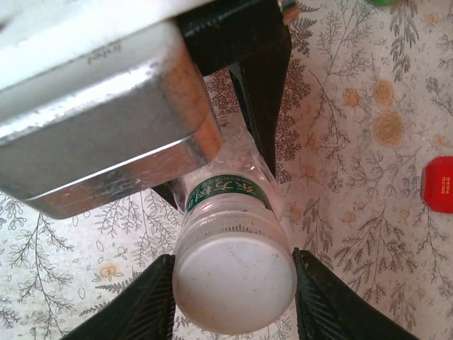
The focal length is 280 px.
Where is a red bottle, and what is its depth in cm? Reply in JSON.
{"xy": [438, 184], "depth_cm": 28.5}
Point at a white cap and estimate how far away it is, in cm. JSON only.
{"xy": [235, 280], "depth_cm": 7.9}
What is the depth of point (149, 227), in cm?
25.7
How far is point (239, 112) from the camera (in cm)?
26.7
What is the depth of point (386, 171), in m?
0.302
